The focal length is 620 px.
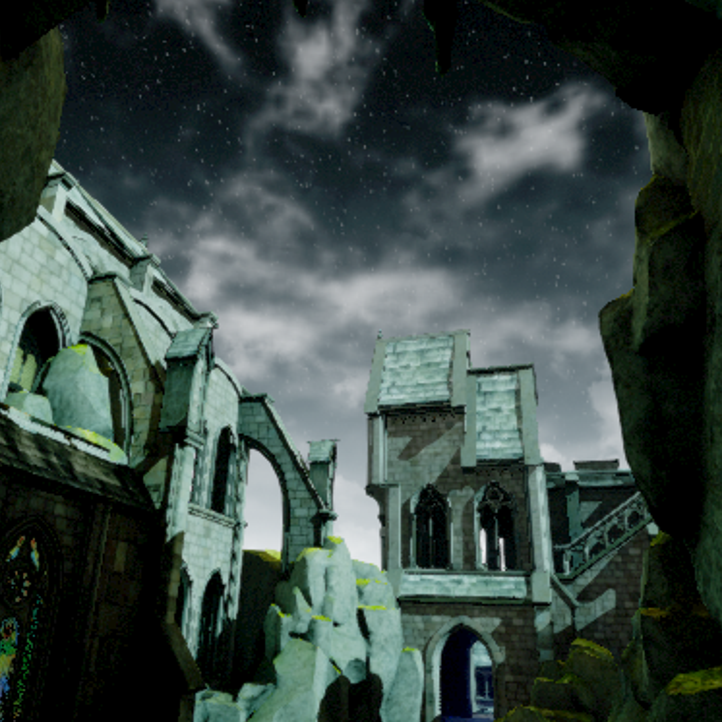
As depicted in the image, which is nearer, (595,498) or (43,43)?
(43,43)

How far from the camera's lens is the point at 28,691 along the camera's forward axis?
38.8 feet

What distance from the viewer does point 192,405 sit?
17.8m

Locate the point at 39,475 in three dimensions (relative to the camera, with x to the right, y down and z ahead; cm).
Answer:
(-688, 247, 1262)

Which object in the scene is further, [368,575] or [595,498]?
[595,498]

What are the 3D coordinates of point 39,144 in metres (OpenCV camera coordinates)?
(-5.46, -3.64, 10.31)

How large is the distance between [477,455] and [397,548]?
20.3 ft

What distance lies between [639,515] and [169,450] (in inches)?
973

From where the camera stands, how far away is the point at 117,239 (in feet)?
98.3

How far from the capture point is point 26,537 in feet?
40.3

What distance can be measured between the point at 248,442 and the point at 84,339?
11.7 m

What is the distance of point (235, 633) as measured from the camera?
87.6ft

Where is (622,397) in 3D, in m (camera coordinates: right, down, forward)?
(5.21, 0.79, 12.90)

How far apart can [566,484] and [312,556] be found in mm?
14951

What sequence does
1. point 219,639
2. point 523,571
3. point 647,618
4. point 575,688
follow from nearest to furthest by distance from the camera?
point 647,618 → point 575,688 → point 219,639 → point 523,571

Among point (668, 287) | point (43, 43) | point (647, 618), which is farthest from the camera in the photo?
point (647, 618)

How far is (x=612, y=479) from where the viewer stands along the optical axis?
107 feet

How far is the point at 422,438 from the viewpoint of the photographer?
33.3 m

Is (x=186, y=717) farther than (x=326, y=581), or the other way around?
(x=326, y=581)

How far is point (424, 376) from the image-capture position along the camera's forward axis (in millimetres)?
35326

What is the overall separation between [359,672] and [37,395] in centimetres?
1659

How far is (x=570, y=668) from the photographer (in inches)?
967

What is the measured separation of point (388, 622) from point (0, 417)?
60.3ft
